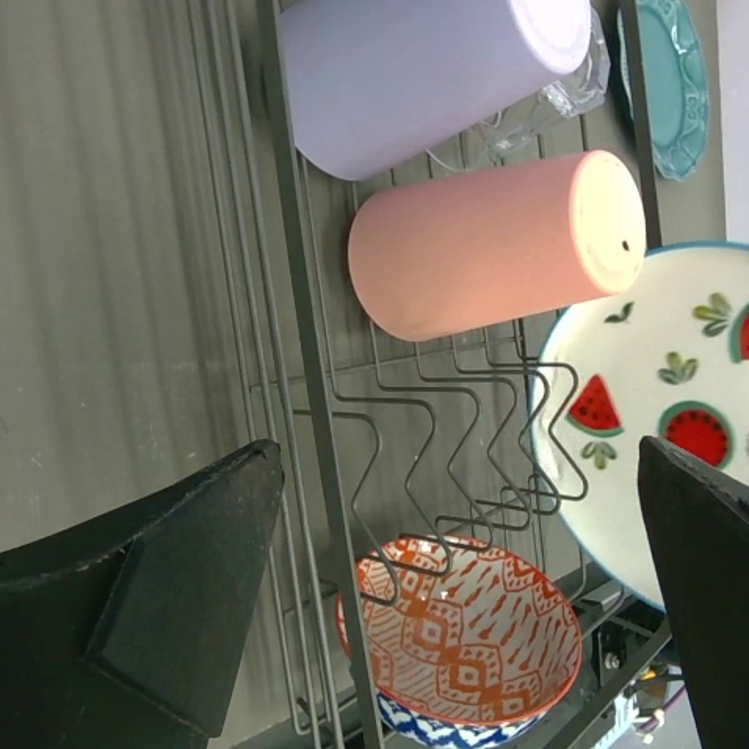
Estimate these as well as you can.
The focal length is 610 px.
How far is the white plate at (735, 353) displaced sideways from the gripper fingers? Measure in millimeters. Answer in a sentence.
In the left-right direction, the white plate at (735, 353) is displaced from the claw by 142 millimeters right.

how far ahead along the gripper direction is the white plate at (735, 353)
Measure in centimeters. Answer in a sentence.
The approach depth from the fingertips to the white plate at (735, 353) is about 12.8 centimeters.

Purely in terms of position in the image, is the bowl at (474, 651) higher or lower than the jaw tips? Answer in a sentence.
In the image, the bowl at (474, 651) appears lower than the jaw tips.

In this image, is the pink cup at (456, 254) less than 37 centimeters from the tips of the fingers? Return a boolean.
true

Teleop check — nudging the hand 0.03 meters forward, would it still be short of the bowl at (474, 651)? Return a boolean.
false

